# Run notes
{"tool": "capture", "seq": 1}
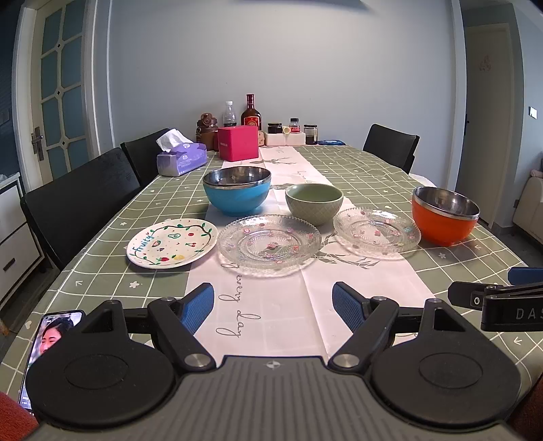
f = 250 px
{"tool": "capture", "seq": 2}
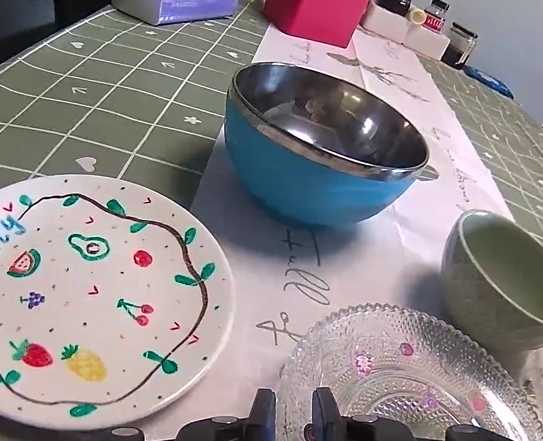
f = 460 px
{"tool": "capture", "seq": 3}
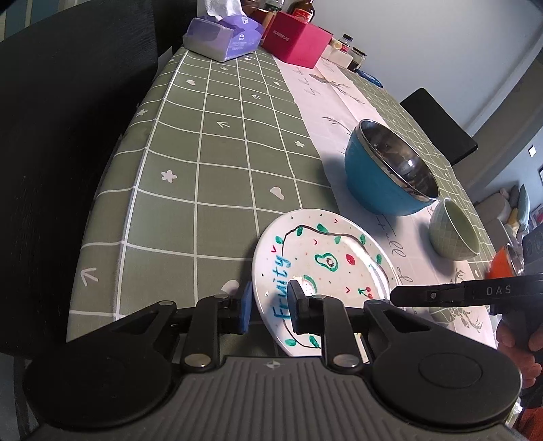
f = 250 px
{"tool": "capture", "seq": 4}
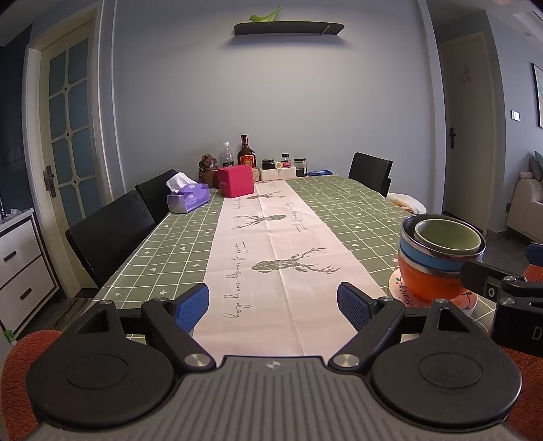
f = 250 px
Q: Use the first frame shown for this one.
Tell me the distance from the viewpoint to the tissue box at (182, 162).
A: Roughly 737mm.
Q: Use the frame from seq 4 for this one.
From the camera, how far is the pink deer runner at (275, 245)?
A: I'd estimate 585mm.
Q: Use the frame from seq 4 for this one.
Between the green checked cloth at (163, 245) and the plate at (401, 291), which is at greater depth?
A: I'd go with the green checked cloth.
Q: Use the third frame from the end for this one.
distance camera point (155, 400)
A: Approximately 161mm.
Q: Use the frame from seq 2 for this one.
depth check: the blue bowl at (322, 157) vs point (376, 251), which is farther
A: The farther one is point (376, 251).
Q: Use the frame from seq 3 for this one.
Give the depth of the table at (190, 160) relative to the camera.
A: I'd estimate 220mm.
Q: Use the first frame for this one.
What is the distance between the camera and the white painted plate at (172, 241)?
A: About 377mm from the camera.
